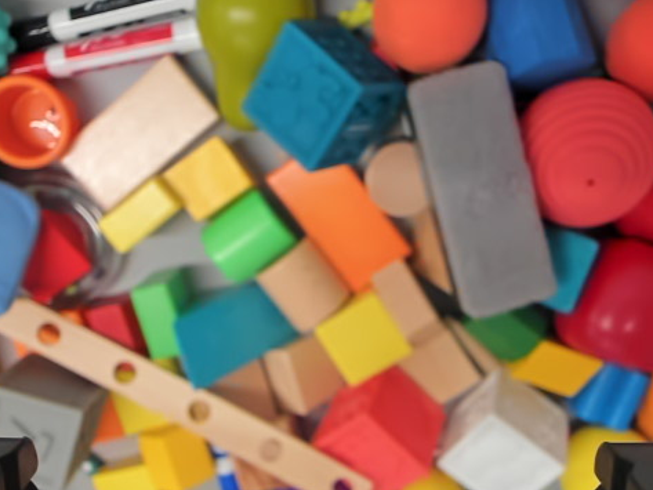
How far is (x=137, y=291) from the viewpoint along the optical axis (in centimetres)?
41.8

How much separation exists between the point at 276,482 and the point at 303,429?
1.52 inches

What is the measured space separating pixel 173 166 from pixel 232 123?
43 mm

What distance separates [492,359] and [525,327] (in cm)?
4.6

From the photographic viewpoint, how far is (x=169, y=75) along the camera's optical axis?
1.356 feet

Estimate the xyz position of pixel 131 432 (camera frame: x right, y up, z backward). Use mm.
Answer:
(-127, -123, -458)

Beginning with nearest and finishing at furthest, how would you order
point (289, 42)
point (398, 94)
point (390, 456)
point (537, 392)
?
point (289, 42) < point (398, 94) < point (390, 456) < point (537, 392)

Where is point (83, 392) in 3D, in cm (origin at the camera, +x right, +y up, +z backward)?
(-14.5, -8.8, -41.9)

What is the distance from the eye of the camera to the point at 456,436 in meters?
0.430

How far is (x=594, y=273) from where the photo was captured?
1.315ft

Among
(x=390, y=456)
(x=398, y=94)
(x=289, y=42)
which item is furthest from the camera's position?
(x=390, y=456)

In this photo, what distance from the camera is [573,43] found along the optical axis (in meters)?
0.364

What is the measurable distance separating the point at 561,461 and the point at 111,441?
0.298m

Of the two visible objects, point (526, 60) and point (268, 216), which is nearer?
point (526, 60)

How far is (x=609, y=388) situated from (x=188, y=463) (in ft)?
0.900

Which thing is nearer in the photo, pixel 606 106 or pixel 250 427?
pixel 606 106

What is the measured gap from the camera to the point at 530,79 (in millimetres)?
378

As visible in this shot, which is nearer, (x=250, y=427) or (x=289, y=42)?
(x=289, y=42)

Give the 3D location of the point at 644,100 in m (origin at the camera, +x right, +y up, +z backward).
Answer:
(0.184, 0.084, -0.406)

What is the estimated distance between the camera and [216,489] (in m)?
0.491

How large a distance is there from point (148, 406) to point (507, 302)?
0.223m

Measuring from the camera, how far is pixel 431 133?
364mm

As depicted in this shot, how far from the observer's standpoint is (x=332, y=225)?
0.429 m
